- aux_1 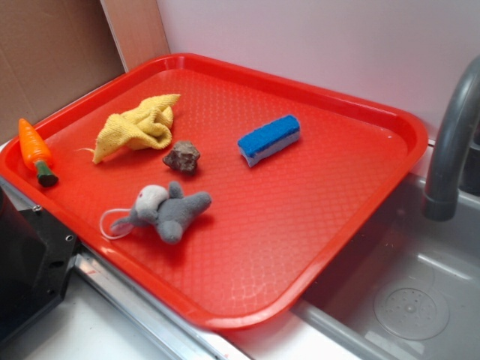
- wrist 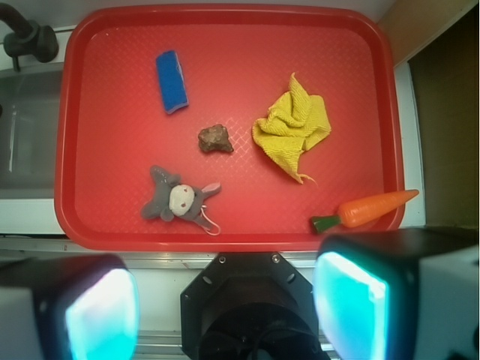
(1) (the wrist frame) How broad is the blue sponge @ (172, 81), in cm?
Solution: It's about 3.1 cm across.
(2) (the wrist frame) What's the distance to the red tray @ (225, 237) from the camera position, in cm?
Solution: Somewhere near 29.5 cm.
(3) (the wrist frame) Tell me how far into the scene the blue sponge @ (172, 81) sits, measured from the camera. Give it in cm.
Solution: Approximately 31.0 cm.
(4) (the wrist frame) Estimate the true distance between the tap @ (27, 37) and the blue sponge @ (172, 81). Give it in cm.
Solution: That's roughly 19.8 cm.
